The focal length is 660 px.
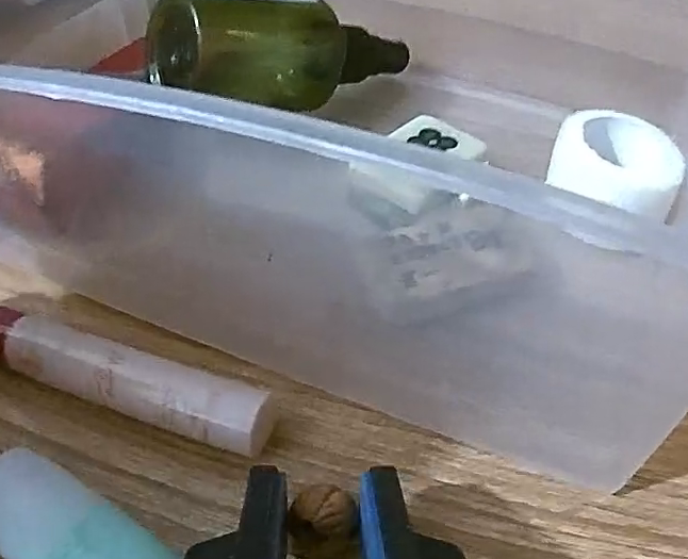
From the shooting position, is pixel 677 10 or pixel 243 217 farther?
pixel 677 10

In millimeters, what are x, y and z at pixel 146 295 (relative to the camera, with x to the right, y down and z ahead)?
(-48, 4, 155)

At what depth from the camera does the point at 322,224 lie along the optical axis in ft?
0.351

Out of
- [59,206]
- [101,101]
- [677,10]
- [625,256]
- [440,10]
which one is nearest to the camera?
[625,256]

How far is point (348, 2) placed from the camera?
0.242 metres

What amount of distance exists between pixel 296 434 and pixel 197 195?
0.194 feet

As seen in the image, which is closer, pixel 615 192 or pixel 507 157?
pixel 615 192

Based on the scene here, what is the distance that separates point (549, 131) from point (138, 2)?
19.0cm

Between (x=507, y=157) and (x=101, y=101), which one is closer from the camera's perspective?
(x=101, y=101)

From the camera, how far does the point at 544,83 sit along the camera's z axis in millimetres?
232

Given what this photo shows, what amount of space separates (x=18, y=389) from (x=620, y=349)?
13.9 centimetres

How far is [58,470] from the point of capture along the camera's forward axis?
128mm

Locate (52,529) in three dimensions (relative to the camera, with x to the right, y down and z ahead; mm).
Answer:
(-57, 48, 113)

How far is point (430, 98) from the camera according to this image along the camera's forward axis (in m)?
0.236

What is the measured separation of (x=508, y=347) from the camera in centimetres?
11.0

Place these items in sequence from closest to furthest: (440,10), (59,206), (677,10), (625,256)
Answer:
1. (625,256)
2. (59,206)
3. (677,10)
4. (440,10)

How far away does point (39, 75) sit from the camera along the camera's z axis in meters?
0.111

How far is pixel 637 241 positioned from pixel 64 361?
12.2 cm

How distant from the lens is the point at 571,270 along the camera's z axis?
9.0cm

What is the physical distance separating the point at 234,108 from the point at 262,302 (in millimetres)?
48

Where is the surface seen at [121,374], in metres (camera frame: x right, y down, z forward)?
(-0.049, 0.020, 0.138)

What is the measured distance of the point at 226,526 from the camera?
12.7 cm

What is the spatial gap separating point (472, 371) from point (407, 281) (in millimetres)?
24
